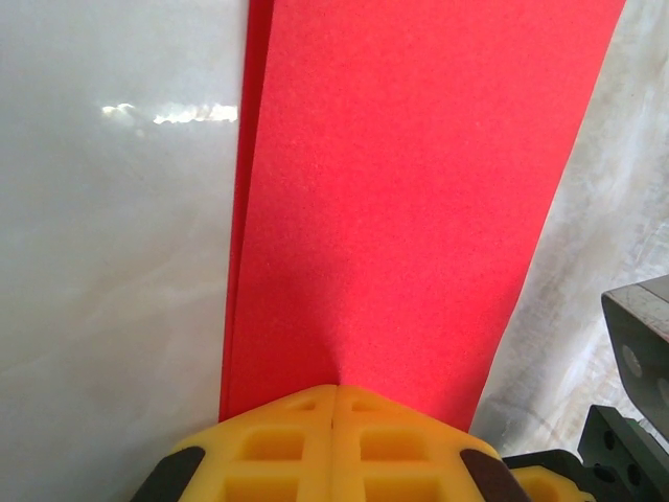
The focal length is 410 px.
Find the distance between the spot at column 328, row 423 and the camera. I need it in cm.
~7.2 cm
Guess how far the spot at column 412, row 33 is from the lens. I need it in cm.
~6.8 cm
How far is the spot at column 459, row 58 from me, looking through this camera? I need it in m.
~0.075 m
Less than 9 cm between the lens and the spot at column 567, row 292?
no
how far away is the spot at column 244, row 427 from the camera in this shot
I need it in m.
~0.071 m
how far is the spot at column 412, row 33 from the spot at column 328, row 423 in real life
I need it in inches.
~2.7 in
